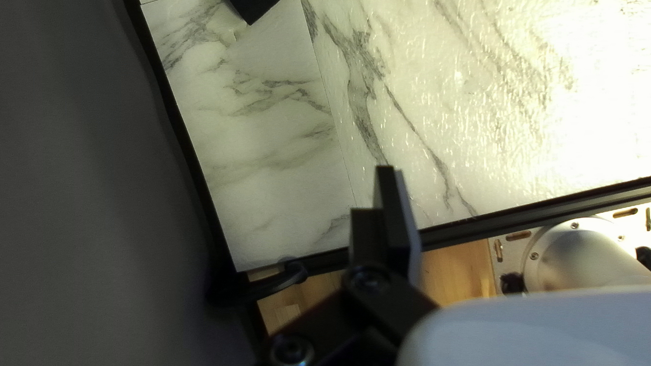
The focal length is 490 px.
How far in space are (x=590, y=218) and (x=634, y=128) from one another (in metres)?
0.106

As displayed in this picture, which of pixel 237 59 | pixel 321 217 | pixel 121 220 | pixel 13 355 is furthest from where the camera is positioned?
pixel 321 217

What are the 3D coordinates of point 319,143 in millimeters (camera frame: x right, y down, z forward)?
(-6, -42, 541)

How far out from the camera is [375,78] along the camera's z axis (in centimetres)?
51.7

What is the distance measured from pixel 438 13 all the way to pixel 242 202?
0.286 metres

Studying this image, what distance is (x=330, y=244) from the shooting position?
1.894 feet

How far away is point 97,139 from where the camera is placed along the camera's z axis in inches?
16.47

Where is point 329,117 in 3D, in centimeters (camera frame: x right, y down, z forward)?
(0.4, -6.9, 53.1)

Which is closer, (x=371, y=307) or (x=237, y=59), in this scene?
(x=371, y=307)

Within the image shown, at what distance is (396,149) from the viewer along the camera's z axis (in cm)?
53.9

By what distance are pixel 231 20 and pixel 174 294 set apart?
27.7cm

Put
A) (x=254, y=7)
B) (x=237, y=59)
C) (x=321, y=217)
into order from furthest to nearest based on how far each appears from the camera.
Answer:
(x=321, y=217)
(x=237, y=59)
(x=254, y=7)

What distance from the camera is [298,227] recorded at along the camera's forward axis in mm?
572

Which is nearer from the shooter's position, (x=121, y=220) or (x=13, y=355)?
(x=13, y=355)

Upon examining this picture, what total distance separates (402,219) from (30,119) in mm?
325

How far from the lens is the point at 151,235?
47.2cm

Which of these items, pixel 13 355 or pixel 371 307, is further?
pixel 13 355

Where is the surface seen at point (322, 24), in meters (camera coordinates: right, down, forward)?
(-0.003, -0.158, 0.502)

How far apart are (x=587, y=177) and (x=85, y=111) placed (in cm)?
49.8

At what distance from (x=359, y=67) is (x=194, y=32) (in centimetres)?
16.9

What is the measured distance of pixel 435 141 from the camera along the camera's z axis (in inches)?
21.07

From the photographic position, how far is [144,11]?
503 millimetres

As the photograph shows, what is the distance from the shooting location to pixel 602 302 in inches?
3.17
